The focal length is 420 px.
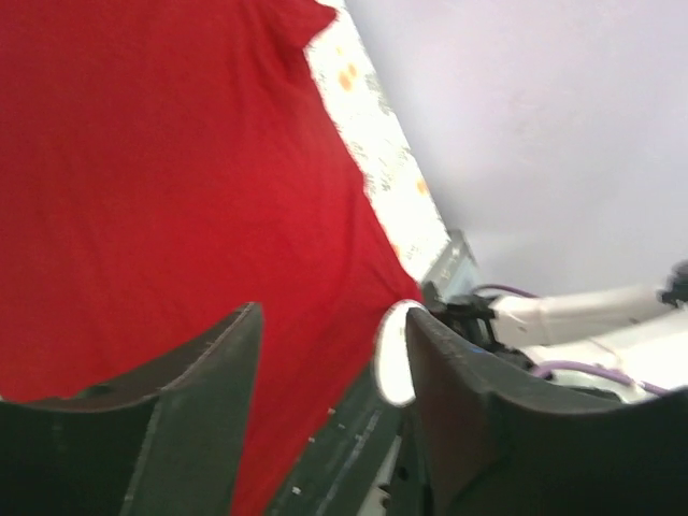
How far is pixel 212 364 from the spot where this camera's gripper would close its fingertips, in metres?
0.064

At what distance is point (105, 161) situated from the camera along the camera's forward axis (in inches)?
14.12

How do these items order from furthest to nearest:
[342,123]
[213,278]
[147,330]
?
[342,123] → [213,278] → [147,330]

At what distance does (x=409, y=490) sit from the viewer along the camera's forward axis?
0.731 feet

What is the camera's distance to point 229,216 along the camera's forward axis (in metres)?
0.446

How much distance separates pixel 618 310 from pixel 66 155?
0.549 metres

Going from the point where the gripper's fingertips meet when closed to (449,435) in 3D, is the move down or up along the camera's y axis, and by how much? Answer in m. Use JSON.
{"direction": "down", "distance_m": 0.020}

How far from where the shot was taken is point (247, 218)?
46.5cm

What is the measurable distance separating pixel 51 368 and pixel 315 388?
0.270 meters

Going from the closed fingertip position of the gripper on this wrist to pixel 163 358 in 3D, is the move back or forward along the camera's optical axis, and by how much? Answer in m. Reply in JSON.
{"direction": "back", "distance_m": 0.056}

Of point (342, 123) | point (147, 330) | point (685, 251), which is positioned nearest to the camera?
point (147, 330)

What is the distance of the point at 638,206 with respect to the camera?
2.302ft

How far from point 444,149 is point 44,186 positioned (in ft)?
2.192

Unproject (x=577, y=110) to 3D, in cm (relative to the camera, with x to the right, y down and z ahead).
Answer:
(39.1, -24.5, 67.2)

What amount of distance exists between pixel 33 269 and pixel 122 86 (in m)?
0.186

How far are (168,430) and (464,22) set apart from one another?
78.5cm

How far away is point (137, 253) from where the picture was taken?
363mm

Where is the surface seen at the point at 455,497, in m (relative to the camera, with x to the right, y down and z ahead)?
(0.025, 0.050, 0.088)

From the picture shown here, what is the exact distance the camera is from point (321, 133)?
1.945ft

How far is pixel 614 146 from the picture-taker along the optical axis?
67.4 cm

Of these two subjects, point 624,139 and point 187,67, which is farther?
point 624,139

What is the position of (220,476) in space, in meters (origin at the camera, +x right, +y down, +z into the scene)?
(-0.027, 0.051, 0.099)

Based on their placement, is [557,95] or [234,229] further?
[557,95]

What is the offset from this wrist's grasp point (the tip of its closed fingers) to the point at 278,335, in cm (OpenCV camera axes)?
(-6.0, 6.3, 31.2)

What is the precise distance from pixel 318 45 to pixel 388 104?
0.607ft

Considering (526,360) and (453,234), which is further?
(453,234)

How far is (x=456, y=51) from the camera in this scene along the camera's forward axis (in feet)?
2.335
